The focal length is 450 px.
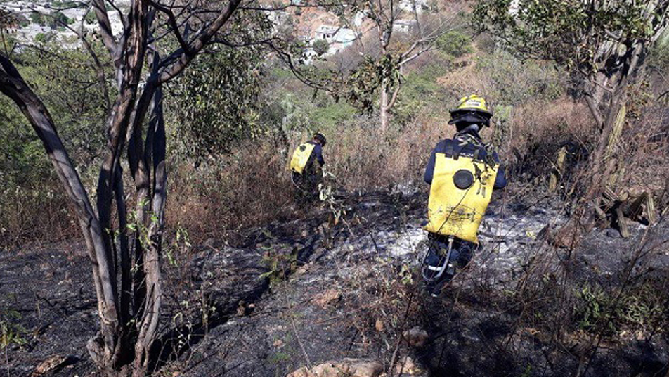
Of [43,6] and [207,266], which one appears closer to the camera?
[43,6]

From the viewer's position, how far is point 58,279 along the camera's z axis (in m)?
4.18

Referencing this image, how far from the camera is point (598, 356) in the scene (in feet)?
9.38

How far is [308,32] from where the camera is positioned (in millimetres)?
5738

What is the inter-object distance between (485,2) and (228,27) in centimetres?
391

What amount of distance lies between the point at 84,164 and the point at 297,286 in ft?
15.0

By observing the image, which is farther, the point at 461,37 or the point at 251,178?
the point at 461,37

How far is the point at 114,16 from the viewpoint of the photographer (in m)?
5.25

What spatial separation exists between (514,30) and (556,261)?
298cm

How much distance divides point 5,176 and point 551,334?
708cm

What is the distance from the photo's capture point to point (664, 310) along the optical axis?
3.04 meters

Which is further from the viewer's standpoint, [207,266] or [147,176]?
[207,266]

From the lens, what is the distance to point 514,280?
3854 millimetres

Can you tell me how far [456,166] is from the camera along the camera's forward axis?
120 inches

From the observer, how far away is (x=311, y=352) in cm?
298

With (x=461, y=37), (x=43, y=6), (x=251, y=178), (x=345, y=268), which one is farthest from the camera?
(x=461, y=37)

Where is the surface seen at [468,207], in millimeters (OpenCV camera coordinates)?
(921, 128, 3088)

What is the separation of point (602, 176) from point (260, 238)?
3.62 meters

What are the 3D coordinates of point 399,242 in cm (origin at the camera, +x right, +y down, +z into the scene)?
(70, 58, 483)

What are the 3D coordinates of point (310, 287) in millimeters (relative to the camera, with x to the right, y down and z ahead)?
(-213, 868, 3945)

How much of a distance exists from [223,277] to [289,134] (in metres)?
4.16

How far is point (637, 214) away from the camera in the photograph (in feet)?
16.2

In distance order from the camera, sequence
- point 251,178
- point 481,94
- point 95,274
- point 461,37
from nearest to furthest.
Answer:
point 95,274 < point 251,178 < point 481,94 < point 461,37
